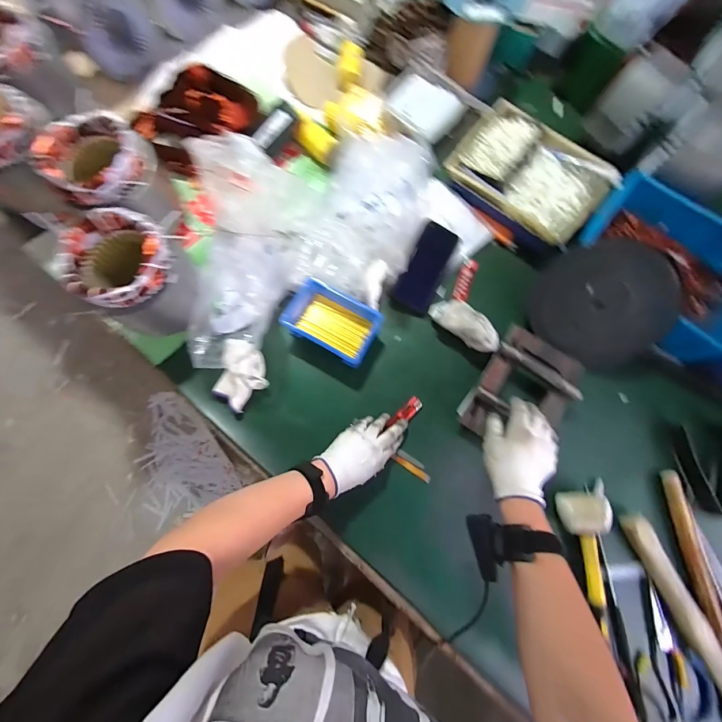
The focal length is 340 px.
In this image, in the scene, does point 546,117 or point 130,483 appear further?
point 130,483

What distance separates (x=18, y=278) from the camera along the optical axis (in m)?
1.55

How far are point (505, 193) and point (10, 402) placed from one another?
1.99 metres

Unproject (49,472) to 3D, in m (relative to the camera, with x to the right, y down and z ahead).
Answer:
(-1.248, 0.447, 1.361)

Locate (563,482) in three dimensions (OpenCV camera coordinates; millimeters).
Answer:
(348, 208, 582)

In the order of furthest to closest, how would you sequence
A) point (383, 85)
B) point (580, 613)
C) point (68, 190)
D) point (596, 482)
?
point (383, 85)
point (596, 482)
point (68, 190)
point (580, 613)

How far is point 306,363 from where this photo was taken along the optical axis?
0.61 m

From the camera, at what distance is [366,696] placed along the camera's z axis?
0.25 metres

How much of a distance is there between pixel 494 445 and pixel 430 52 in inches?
31.65

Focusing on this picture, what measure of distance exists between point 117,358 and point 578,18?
5.791 ft

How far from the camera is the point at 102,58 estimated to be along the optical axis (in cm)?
71.2

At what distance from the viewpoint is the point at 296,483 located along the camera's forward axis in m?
0.42

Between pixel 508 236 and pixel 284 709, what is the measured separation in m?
0.72

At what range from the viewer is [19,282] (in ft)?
5.11

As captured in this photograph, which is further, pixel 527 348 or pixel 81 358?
pixel 81 358

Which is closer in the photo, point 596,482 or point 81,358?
point 596,482

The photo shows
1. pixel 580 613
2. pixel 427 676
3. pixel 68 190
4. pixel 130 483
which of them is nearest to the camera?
pixel 580 613

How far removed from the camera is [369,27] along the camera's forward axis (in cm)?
74.9

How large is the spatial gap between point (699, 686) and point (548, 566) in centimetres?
49.0

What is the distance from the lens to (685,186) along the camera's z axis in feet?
1.89

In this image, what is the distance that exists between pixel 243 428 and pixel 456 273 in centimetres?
47.5

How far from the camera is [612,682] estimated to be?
282mm

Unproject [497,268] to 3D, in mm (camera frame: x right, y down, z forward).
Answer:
(277, -189, 691)
